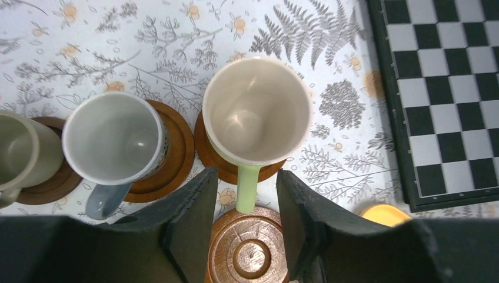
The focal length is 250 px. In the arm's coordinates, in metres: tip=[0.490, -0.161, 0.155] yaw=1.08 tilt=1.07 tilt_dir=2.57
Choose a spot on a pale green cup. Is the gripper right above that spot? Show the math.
Pale green cup: pixel (257, 102)
Going straight down, the gripper lands at: (240, 179)
Offset right in the image ≈ 0.022 m
Offset up in the image ≈ 0.078 m
Image right, in the arm's axes = (cos(yaw), sin(yaw)) = (cos(1.08), sin(1.08)) = (0.471, 0.882)
Image up, in the arm's axes = (-sin(yaw), cos(yaw)) = (-0.882, 0.471)
Move = offset right * image right + offset up * image up = 0.022 * (0.471, 0.882) + 0.078 * (-0.882, 0.471) = (-0.058, 0.056) m
Target = tip + move = (0.490, -0.161) + (-0.058, 0.056) = (0.432, -0.105) m
Length of the move = sqrt((-0.058)^2 + 0.056^2) = 0.081 m
Lined up (within 0.02 m)? 0.081 >= 0.02, so no
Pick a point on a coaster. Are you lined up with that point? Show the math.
Coaster: pixel (212, 159)
Going straight down, the gripper lands at: (240, 179)
Offset right in the image ≈ -0.022 m
Offset up in the image ≈ 0.026 m
Image right, in the arm's axes = (cos(yaw), sin(yaw)) = (cos(1.08), sin(1.08)) = (0.471, 0.882)
Image up, in the arm's axes = (-sin(yaw), cos(yaw)) = (-0.882, 0.471)
Move = offset right * image right + offset up * image up = -0.022 * (0.471, 0.882) + 0.026 * (-0.882, 0.471) = (-0.033, -0.007) m
Target = tip + move = (0.490, -0.161) + (-0.033, -0.007) = (0.457, -0.168) m
Length of the move = sqrt((-0.033)^2 + (-0.007)^2) = 0.034 m
Lined up (within 0.02 m)? 0.034 >= 0.02, so no
